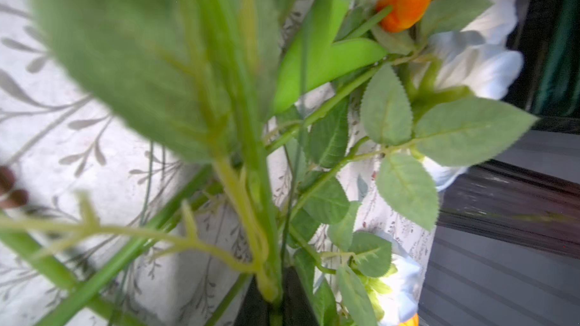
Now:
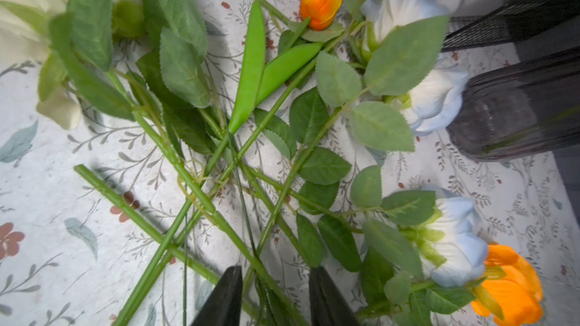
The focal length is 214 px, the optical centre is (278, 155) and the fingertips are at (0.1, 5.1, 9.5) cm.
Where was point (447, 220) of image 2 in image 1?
[397, 277]
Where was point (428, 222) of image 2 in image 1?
[384, 276]
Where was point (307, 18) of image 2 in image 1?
[388, 7]
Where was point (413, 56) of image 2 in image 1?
[477, 135]
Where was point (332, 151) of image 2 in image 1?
[338, 182]
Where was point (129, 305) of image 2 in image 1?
out of view
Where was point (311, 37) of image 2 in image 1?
[379, 35]
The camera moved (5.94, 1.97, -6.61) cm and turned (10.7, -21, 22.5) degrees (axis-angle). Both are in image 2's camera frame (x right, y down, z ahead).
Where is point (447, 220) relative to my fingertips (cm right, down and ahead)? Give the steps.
Match in image 1: (397, 277)
Lens distortion: small
Corrected for the turn = (397, 277) rotated by (-10.7, 21, -22.5) degrees = (652, 296)
Shift in x = 652 - 447 = 205 px
Pixels from centre = 652 - 278 = 374 px
Depth = (focal length × move right - pixels from centre × move ahead) / shift = (214 × 5.94 - 374 × (-6.61)) / 205 = (1271.16 - (-2472.14)) / 205 = 3743.3 / 205 = 18.3 cm
Right of the camera ≈ 14.5 cm
Down from the camera ≈ 5.2 cm
Offset = (right, down, depth) - fingertips = (14.5, 5.2, 18.3) - (0.1, 5.1, 9.5) = (14.4, 0.1, 8.8) cm
Is that point where the fingertips would close? no
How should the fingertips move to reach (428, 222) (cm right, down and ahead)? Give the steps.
Match in image 1: (384, 276)
Lens distortion: small
Corrected for the turn = (384, 276) rotated by (-10.7, 21, -22.5) degrees = (621, 299)
Shift in x = 621 - 428 = 193 px
Pixels from centre = 621 - 278 = 343 px
Depth = (focal length × move right - pixels from centre × move ahead) / shift = (214 × 5.94 - 343 × (-6.61)) / 193 = (1271.16 - (-2267.23)) / 193 = 3538.39 / 193 = 18.3 cm
Right of the camera ≈ 12.9 cm
Down from the camera ≈ 5.4 cm
Offset = (right, down, depth) - fingertips = (12.9, 5.4, 18.3) - (0.1, 5.1, 9.5) = (12.8, 0.3, 8.8) cm
Is that point where the fingertips would close? no
